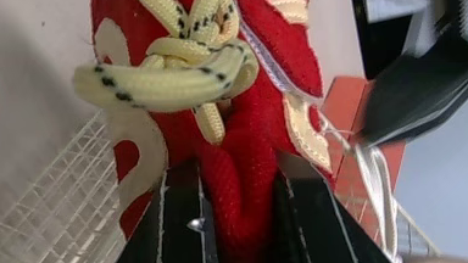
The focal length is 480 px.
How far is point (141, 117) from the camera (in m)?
0.10
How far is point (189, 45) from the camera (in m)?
0.08
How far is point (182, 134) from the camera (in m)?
0.09
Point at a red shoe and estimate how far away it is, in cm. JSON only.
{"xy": [206, 76], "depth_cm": 6.8}
